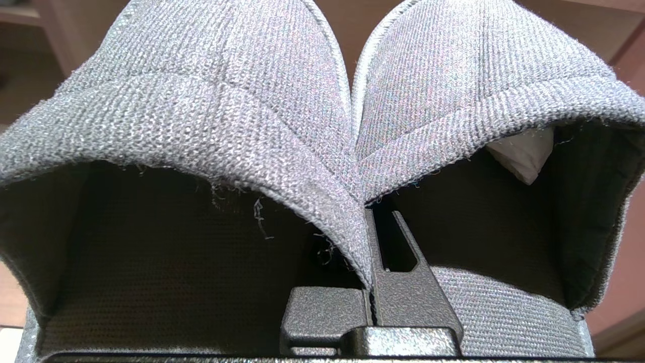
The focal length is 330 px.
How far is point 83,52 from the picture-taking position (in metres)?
0.729

